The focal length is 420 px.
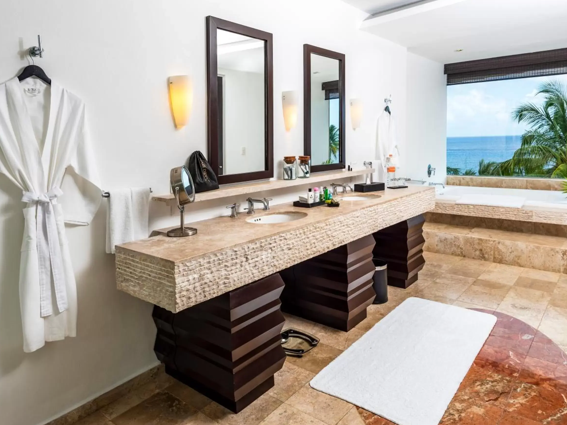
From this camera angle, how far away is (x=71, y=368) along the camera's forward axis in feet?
6.90

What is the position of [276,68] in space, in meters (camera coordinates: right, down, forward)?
(-0.05, -1.03, 3.06)

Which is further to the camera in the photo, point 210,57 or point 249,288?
point 210,57

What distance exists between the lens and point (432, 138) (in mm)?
6169

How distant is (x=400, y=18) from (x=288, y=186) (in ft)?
6.15

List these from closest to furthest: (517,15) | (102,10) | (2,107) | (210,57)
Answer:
1. (2,107)
2. (102,10)
3. (210,57)
4. (517,15)

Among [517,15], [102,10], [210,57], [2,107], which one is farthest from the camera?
[517,15]

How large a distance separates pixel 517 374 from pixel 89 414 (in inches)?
89.9

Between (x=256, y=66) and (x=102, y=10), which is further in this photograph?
(x=256, y=66)

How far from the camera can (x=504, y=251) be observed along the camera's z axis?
4.37 meters

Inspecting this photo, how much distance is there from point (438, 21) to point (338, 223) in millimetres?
2400

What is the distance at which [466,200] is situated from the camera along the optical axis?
5094mm

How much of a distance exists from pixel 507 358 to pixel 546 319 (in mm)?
800

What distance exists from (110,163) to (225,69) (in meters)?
0.96

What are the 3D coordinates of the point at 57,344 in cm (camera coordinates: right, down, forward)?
(-106, 62, 205)

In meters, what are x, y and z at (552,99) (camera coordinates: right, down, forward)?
(4.89, -2.05, 7.45)

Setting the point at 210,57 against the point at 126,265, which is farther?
the point at 210,57

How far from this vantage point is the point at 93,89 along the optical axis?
2086 mm

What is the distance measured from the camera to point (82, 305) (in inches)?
84.0

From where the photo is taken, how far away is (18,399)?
1927 mm

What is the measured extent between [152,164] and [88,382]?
1169 millimetres

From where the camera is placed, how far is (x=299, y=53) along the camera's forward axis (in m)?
3.25

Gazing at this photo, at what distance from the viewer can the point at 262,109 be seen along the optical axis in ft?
9.62
